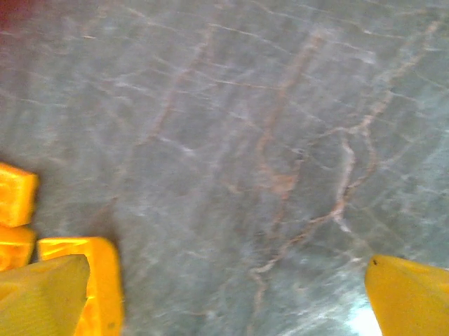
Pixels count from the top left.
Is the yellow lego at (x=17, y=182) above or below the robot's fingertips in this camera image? The yellow lego at (x=17, y=182) appears above the robot's fingertips in the camera image.
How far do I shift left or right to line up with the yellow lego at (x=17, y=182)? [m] The left-right offset of the yellow lego at (x=17, y=182) with respect to the end effector is 0.123 meters left.
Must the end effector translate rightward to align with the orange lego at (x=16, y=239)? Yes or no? No.
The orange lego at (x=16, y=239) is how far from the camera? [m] In this image, the depth of the orange lego at (x=16, y=239) is roughly 0.161 meters.
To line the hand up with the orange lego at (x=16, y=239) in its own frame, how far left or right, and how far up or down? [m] The in-plane displacement from the gripper axis to the orange lego at (x=16, y=239) amounts to 0.125 meters left and 0.037 meters down.
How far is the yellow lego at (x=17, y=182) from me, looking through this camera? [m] From the lens, the yellow lego at (x=17, y=182) is about 0.159 meters away.
